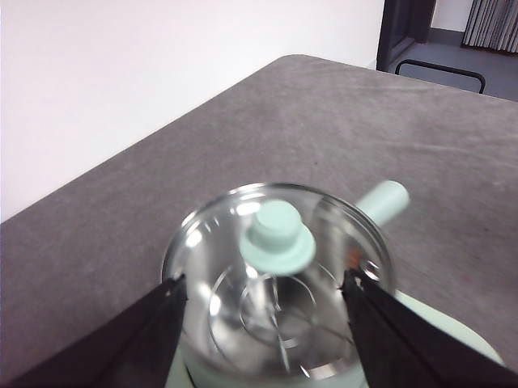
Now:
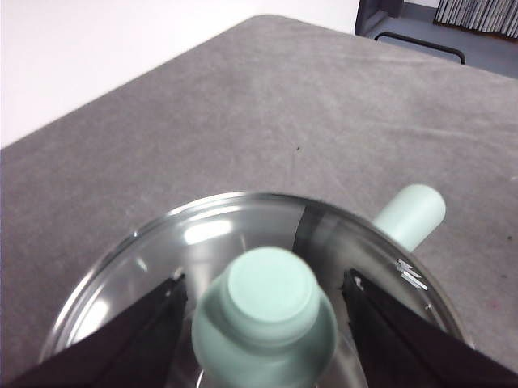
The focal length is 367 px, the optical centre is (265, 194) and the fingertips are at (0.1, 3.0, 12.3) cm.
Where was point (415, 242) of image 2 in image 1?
[383, 218]
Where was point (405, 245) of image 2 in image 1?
[374, 218]
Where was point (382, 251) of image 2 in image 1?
[353, 218]
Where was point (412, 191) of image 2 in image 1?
[384, 184]
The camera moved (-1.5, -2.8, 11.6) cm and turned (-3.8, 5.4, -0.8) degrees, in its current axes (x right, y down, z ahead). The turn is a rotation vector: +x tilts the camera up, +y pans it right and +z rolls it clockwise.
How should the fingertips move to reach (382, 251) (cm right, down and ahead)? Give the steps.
Same point in image 1: (353, 218)
Lens distortion: small
Without the rotation = (353, 218) rotated by (3.8, -5.4, 0.8) degrees = (317, 194)
Shift in x = 317 − 382 = -65 px
Pixels from centre = 317 − 265 = 52 px
Depth = (focal length × move right − pixels from centre × move ahead) ÷ shift = (367 × (-1.5) − 52 × 11.6) ÷ (-65) = (-550.5 − 603.2) ÷ (-65) = -1153.7 ÷ (-65) = 17.7 cm
Right of the camera = (x − centre x) × depth ÷ focal length = (382 − 265) × 17.7 ÷ 367 = 5.6 cm
Down from the camera = (y − centre y) × depth ÷ focal length = (251 − 194) × 17.7 ÷ 367 = 2.7 cm
Offset = (right, down, depth) − fingertips = (5.6, 2.7, 17.7) − (0.1, 3.0, 12.3) = (5.5, -0.3, 5.4) cm
Between the fingers? no
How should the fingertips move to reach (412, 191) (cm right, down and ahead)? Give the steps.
Same point in image 1: (384, 184)
Lens distortion: small
Without the rotation = (384, 184) rotated by (3.8, -5.4, 0.8) degrees = (347, 162)
Shift in x = 347 − 412 = -65 px
Pixels from centre = 347 − 265 = 82 px
Depth = (focal length × move right − pixels from centre × move ahead) ÷ shift = (367 × (-1.5) − 82 × 11.6) ÷ (-65) = (-550.5 − 951.2) ÷ (-65) = -1501.7 ÷ (-65) = 23.1 cm
Right of the camera = (x − centre x) × depth ÷ focal length = (412 − 265) × 23.1 ÷ 367 = 9.3 cm
Down from the camera = (y − centre y) × depth ÷ focal length = (191 − 194) × 23.1 ÷ 367 = -0.2 cm
Offset = (right, down, depth) − fingertips = (9.3, -0.2, 23.1) − (0.1, 3.0, 12.3) = (9.2, -3.2, 10.8) cm
Between the fingers? no
